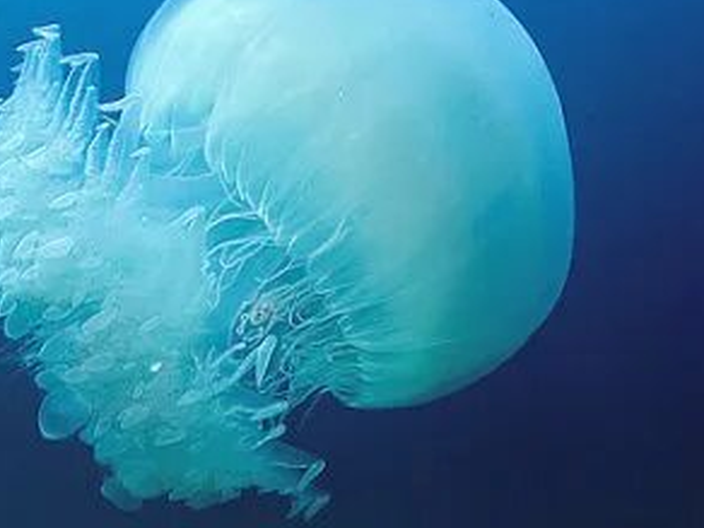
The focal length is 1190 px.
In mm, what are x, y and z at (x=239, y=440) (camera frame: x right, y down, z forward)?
(-403, 630, 4194)

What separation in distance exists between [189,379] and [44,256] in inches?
25.6

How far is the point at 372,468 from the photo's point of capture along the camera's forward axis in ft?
67.0

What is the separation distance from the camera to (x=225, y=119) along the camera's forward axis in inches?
153

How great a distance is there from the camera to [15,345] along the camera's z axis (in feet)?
14.2

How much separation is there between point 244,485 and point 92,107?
4.87 feet

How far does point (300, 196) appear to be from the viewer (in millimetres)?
3892

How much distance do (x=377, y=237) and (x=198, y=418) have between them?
0.90 metres

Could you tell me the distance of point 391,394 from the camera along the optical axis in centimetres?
449

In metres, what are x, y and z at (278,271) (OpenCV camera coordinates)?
(-0.26, 0.03, 4.06)

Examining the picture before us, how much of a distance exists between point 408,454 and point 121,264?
52.1 ft

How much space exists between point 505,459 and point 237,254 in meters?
15.3

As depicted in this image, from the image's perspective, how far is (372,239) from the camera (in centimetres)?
394

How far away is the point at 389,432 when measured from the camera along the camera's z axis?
20183 millimetres

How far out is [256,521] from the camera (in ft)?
65.8

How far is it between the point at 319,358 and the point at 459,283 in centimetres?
56

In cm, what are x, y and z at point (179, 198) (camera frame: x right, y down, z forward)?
(-60, -22, 407)

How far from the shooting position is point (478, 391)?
63.0ft
